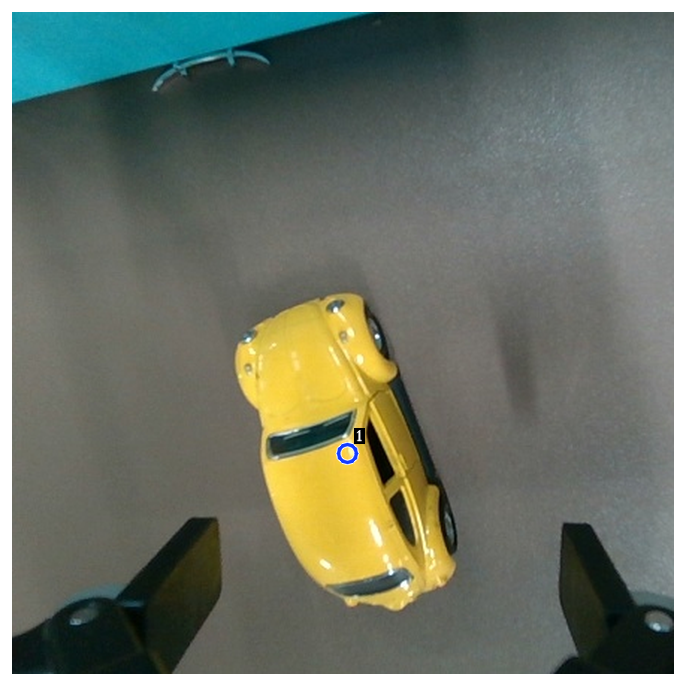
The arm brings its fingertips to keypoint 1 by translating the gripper 13 mm left, 28 mm up and 5 mm forward.
